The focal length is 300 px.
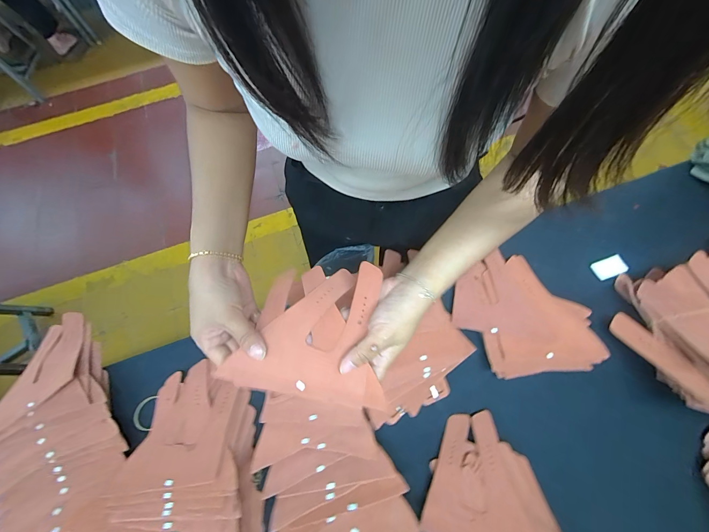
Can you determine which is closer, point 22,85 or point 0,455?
point 0,455

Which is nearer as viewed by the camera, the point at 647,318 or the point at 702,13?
the point at 702,13

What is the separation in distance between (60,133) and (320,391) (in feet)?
7.565

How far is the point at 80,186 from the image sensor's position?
1554mm

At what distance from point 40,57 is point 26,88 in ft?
0.764

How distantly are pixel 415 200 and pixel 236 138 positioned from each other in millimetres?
245

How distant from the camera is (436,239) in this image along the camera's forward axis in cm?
34.4

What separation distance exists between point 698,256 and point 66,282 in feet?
6.675

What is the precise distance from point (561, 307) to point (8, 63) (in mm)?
2764

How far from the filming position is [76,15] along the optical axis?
70.65 inches

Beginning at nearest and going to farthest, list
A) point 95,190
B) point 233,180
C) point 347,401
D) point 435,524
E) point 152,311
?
point 347,401 → point 233,180 → point 435,524 → point 152,311 → point 95,190

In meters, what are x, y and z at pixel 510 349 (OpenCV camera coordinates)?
(0.241, 0.130, 0.464)

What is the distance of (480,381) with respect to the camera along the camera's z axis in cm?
47.4

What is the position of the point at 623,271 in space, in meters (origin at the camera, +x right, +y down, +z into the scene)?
(0.459, 0.010, 0.513)

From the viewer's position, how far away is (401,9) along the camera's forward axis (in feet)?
0.556

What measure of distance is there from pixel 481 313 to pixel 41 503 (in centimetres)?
67.0

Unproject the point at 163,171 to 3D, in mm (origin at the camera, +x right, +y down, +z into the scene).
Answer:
(-1044, -517, 1642)

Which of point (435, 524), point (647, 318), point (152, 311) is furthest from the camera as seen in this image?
point (152, 311)

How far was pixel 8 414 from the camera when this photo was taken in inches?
16.85

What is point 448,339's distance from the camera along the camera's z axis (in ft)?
1.560

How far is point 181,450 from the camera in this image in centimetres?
40.6

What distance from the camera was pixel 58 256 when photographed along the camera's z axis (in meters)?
1.413

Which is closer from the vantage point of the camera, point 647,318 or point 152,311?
point 647,318
